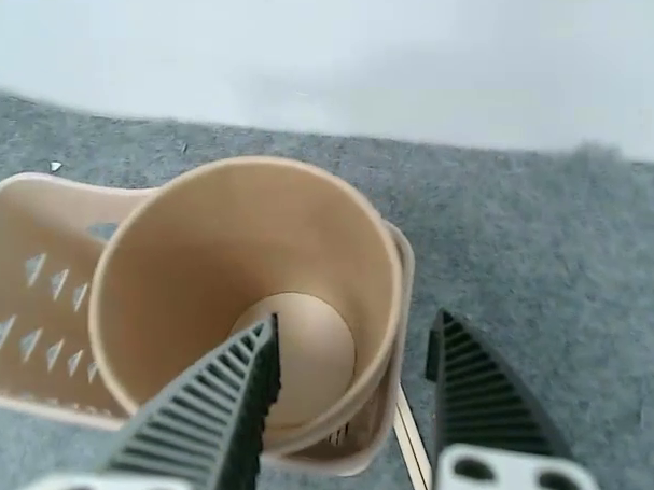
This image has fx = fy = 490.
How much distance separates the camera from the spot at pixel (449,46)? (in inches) Approximately 11.1 inches.
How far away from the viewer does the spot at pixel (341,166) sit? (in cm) Approximately 33.0 centimetres.
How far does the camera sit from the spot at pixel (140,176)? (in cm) Approximately 34.5 centimetres.
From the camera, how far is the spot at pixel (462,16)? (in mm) Approximately 263 millimetres.
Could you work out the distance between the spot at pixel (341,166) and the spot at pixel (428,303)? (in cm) Approximately 10.9 centimetres.
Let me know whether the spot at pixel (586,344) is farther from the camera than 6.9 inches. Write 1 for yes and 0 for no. 1
